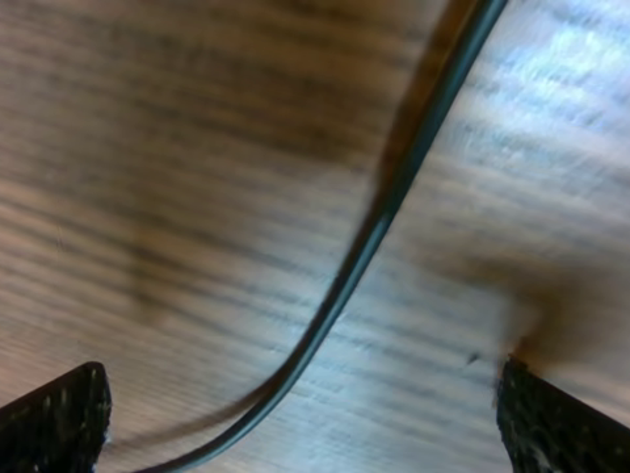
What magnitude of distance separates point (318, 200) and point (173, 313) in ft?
0.160

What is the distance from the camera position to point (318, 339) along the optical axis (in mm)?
99

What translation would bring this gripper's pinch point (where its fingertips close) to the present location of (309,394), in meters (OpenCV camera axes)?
(0.001, 0.006, 0.013)

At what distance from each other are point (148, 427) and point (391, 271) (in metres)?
0.091

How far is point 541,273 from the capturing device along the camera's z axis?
84 millimetres

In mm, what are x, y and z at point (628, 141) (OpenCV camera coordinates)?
(53, -16, 72)

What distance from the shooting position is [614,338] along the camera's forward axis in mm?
87

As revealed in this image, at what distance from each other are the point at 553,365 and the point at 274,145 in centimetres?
7.5

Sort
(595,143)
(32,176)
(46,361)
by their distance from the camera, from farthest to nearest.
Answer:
(46,361) > (32,176) > (595,143)

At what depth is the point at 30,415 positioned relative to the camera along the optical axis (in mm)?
69

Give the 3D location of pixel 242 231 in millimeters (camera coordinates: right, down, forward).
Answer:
(-16, -1, 93)

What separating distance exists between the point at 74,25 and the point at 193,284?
59 mm

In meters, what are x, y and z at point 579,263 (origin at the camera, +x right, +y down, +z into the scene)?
(0.051, 0.005, 0.082)

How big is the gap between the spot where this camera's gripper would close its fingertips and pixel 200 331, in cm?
3.1

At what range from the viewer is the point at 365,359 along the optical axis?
101 mm

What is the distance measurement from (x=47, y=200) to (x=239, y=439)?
0.081 metres

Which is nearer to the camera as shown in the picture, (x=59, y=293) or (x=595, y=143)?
(x=595, y=143)

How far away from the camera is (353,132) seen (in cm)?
7.9

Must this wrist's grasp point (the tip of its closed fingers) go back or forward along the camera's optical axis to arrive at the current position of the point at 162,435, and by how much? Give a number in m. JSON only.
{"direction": "forward", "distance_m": 0.032}

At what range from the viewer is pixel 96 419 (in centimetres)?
8.9

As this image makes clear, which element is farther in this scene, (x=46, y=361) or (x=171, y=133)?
(x=46, y=361)

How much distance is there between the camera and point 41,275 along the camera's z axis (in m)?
0.110

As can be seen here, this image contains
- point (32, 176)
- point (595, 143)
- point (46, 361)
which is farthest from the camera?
point (46, 361)

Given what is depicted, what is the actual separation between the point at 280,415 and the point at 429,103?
0.086 meters

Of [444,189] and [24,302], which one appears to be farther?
[24,302]

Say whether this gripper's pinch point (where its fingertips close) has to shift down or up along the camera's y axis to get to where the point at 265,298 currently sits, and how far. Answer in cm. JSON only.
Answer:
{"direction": "up", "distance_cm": 1.9}

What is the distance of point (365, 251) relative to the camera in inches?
3.46
